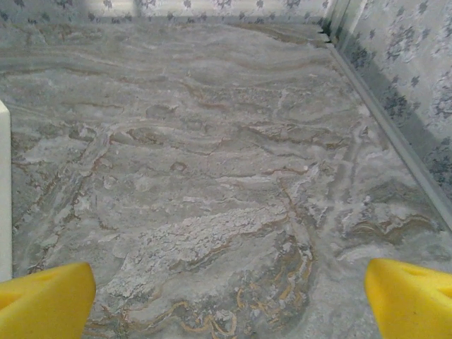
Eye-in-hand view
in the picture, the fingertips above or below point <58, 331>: Above
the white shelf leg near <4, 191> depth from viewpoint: 23 centimeters
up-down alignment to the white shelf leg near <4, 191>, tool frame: Down: 4 centimeters
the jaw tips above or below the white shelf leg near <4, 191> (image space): Below
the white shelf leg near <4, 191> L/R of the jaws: Left
